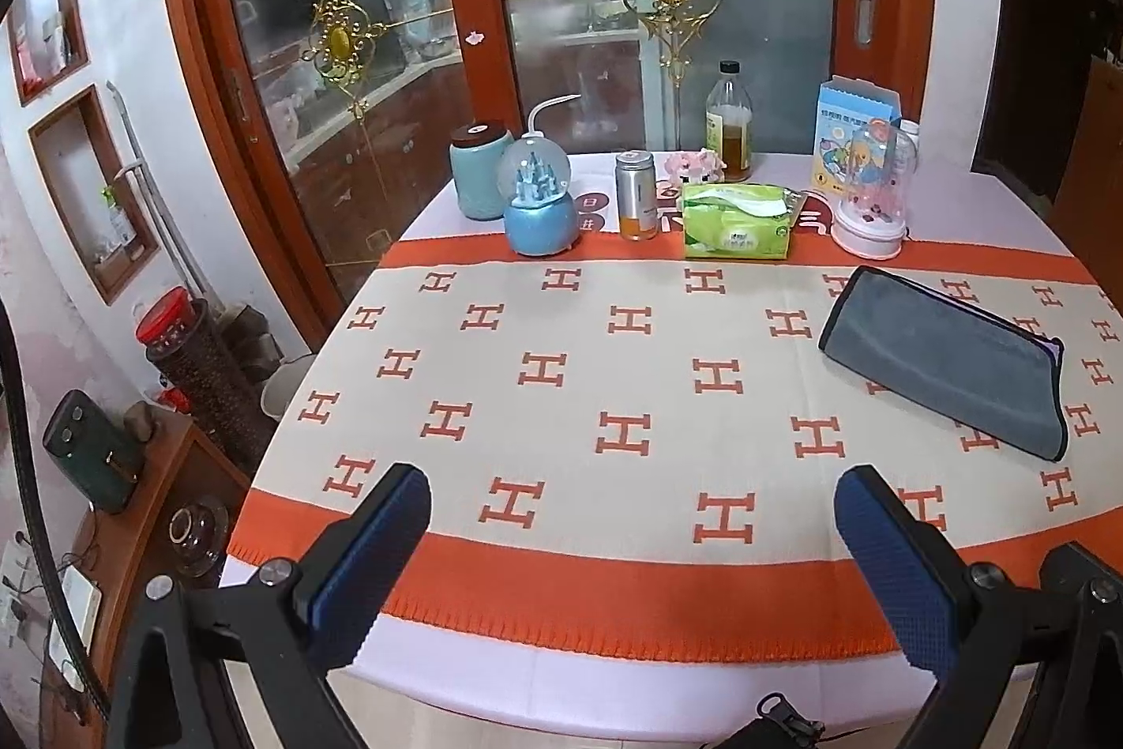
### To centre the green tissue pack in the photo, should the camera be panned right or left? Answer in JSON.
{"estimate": "right"}

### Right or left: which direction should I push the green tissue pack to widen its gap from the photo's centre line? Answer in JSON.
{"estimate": "right"}

